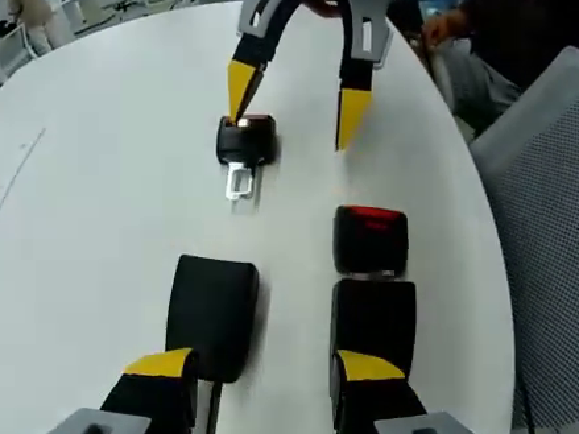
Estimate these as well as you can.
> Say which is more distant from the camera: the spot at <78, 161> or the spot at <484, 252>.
the spot at <78, 161>
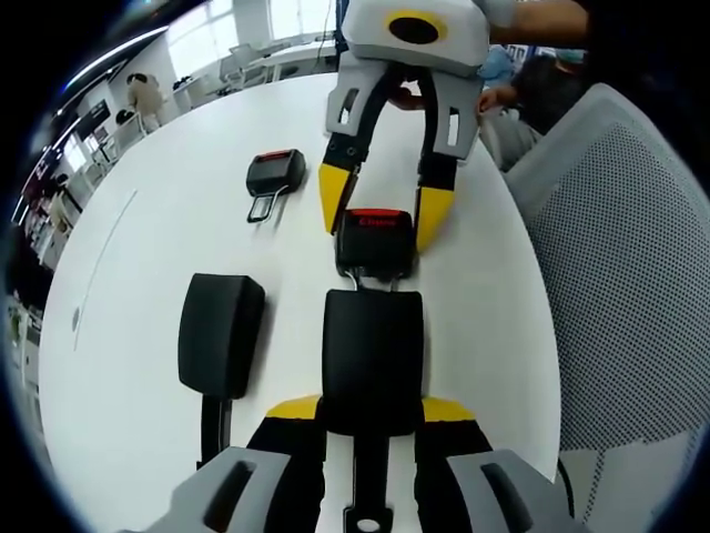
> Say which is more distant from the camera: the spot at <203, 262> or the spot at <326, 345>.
the spot at <203, 262>
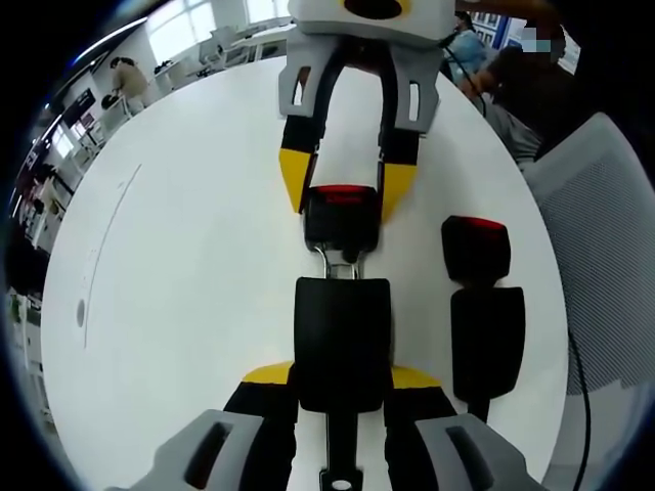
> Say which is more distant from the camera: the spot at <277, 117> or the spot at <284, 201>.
the spot at <277, 117>
